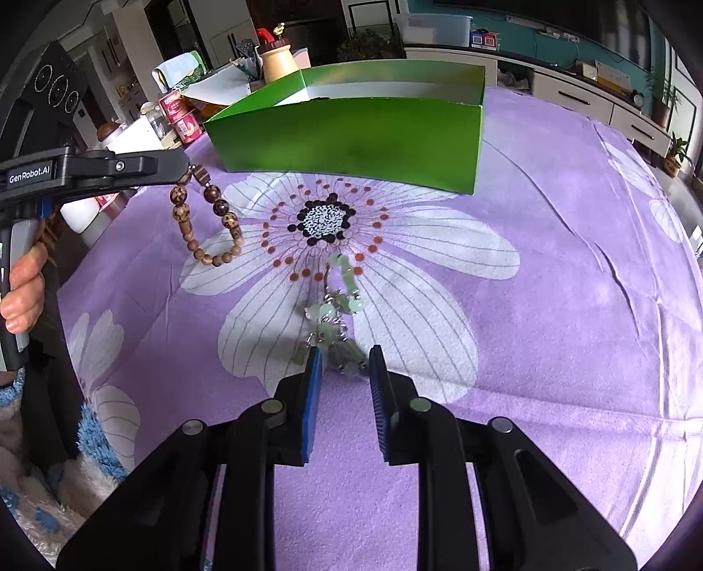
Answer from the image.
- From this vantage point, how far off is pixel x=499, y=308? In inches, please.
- 5.2 inches.
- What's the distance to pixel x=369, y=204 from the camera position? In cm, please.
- 19.8 centimetres.
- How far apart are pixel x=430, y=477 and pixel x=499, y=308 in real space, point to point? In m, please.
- 0.108 metres.
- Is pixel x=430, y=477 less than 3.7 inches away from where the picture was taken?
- Yes.
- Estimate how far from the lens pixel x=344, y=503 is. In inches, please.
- 3.6 inches.
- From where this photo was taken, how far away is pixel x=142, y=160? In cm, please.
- 9.8 centimetres.
